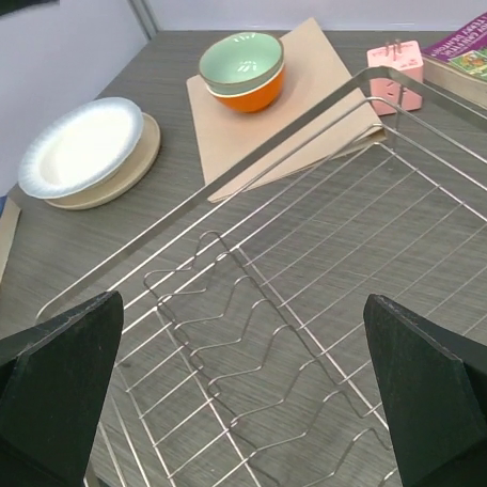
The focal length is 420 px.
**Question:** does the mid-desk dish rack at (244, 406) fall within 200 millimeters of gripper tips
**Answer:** No

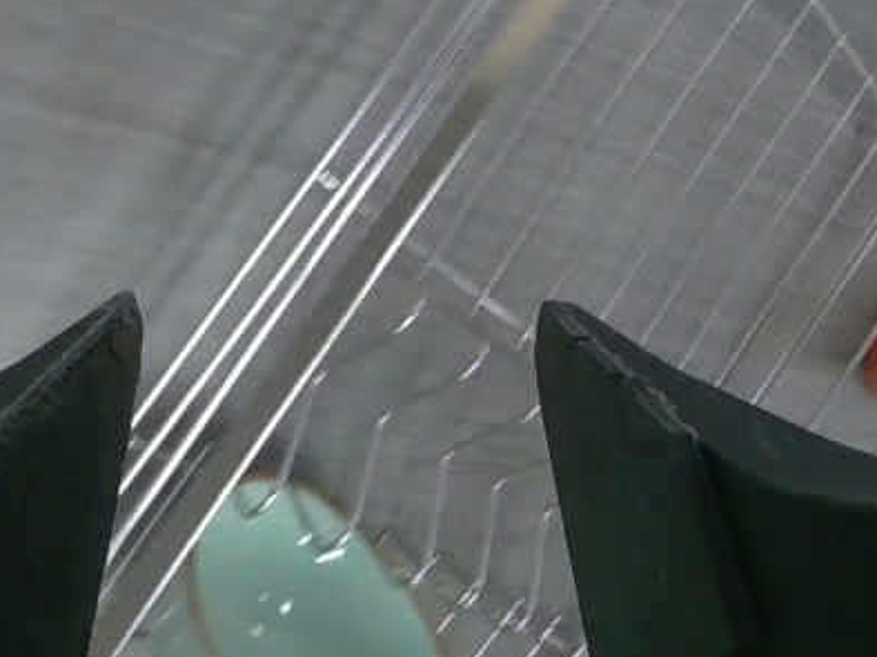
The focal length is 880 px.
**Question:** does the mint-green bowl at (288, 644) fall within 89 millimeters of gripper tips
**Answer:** No

